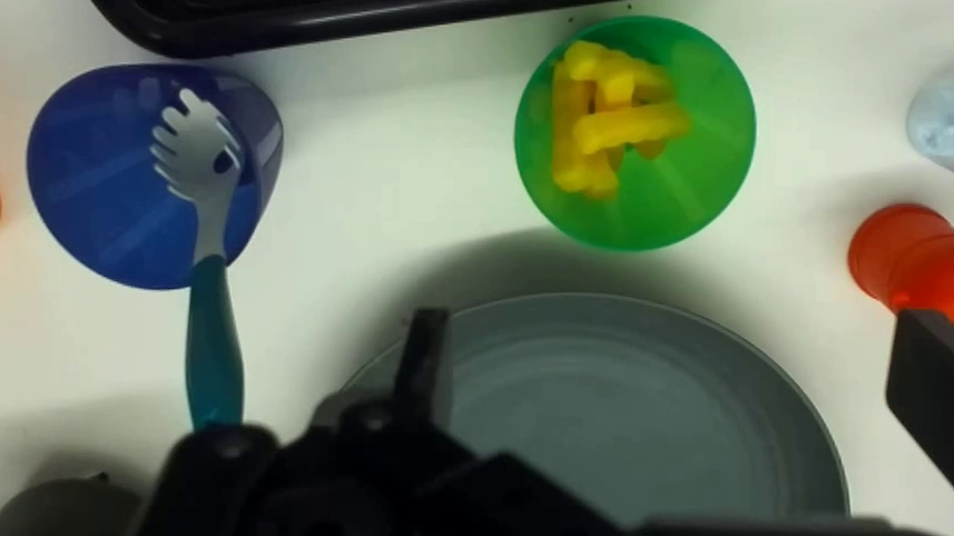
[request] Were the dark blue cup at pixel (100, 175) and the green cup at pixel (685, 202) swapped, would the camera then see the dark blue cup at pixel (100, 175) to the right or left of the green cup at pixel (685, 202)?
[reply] Right.
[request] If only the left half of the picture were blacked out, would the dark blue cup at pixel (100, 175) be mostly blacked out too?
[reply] Yes.
